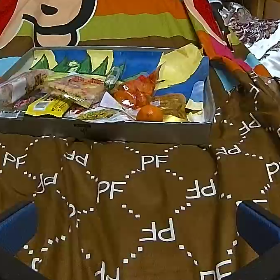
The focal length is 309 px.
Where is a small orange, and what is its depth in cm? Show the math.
Location: (150, 112)
Opposite edges: (138, 112), (163, 114)
Apparent size = √((163 - 138)² + (114 - 112)²) = 25 px
Physical size ≈ 3.2 cm
Depth = focal length × physical size / apparent size = 309 × 3.2 / 25 = 39.6 cm
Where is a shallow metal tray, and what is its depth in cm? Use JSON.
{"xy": [91, 131], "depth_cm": 39.8}
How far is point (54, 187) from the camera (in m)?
0.311
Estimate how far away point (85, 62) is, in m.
0.597
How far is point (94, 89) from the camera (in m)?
0.437
